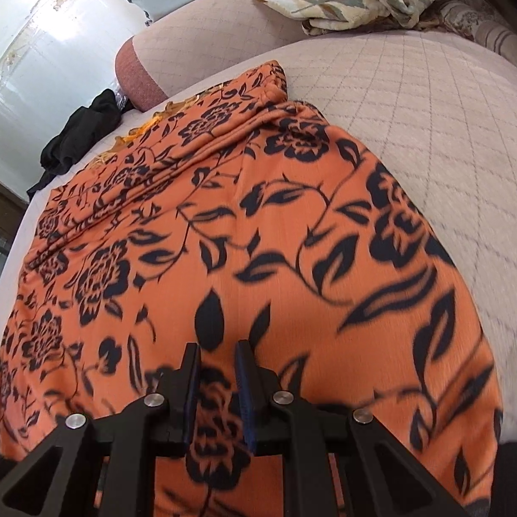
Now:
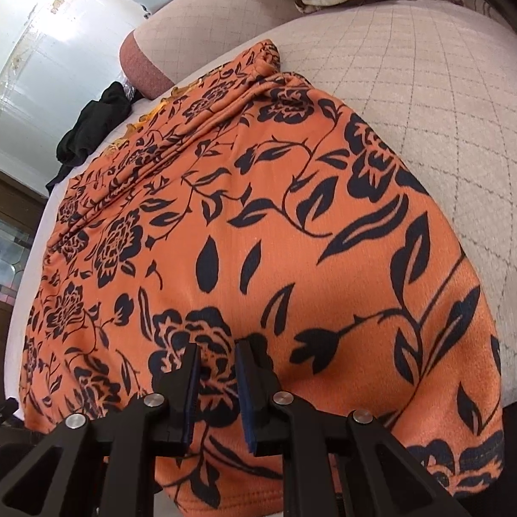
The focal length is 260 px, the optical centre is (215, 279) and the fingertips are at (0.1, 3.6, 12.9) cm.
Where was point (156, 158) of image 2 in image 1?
[148, 181]
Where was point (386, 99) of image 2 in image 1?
[404, 144]
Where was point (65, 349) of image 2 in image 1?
[44, 390]
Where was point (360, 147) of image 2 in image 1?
[385, 202]
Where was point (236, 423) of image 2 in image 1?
[238, 485]
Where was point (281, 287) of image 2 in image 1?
[294, 355]
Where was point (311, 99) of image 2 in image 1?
[328, 136]
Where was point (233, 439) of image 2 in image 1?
[236, 499]
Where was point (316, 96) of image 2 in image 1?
[334, 135]
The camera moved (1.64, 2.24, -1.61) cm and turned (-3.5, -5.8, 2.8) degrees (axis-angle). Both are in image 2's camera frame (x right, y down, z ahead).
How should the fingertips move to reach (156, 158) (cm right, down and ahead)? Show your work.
Same point in image 1: (148, 181)
Lens distortion: large, but it has little effect on this depth
With the camera's turn undone = (148, 181) rotated by (3.5, 5.8, -2.8) degrees = (169, 168)
Parallax in x = 169 − 156 = 13 px
Pixels from centre = 169 − 215 = -46 px
Depth = (focal length × move right − pixels from centre × move ahead) / parallax = (260 × 1.64 − (-46) × (-1.61)) / 13 = (426.4 − 74.06) / 13 = 352.34 / 13 = 27.1 cm
Right of the camera ≈ -6.8 cm
Down from the camera ≈ -14.0 cm
Offset = (right, down, depth) − fingertips = (-6.8, -14.0, 27.1) − (0.1, 3.6, 12.9) = (-6.9, -17.6, 14.2) cm
Is that point where the fingertips would close? no
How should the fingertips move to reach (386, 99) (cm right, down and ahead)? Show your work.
Same point in image 1: (404, 144)
Lens distortion: large, but it has little effect on this depth
With the camera's turn undone = (404, 144) rotated by (3.5, 5.8, -2.8) degrees = (448, 99)
Parallax in x = 448 − 386 = 62 px
Pixels from centre = 448 − 215 = 233 px
Depth = (focal length × move right − pixels from centre × move ahead) / parallax = (260 × 1.64 − 233 × (-1.61)) / 62 = (426.4 − (-375.13)) / 62 = 801.53 / 62 = 12.9 cm
Right of the camera ≈ 13.0 cm
Down from the camera ≈ -13.7 cm
Offset = (right, down, depth) − fingertips = (13.0, -13.7, 12.9) − (0.1, 3.6, 12.9) = (12.9, -17.3, 0.0) cm
Is that point where the fingertips would close? no
